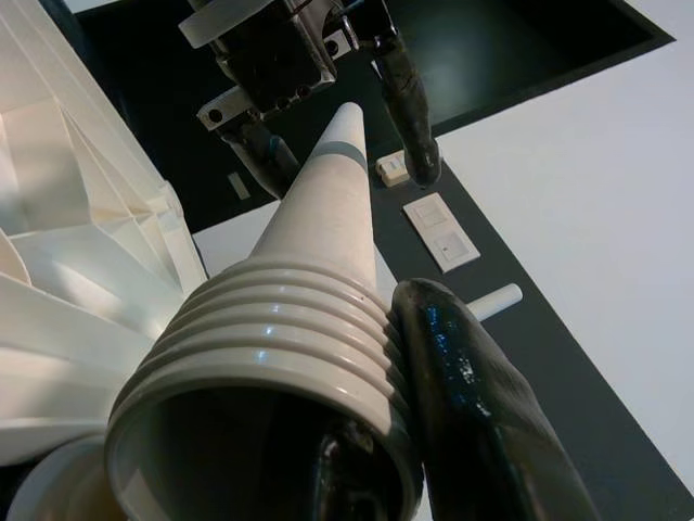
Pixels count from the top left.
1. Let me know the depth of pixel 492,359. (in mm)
65 millimetres
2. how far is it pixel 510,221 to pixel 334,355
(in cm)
85.5 centimetres
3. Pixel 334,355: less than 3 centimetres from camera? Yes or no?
no
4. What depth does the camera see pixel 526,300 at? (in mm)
779 millimetres
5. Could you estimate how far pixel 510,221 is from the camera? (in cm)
85.3 centimetres
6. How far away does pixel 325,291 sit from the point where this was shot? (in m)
0.070 metres
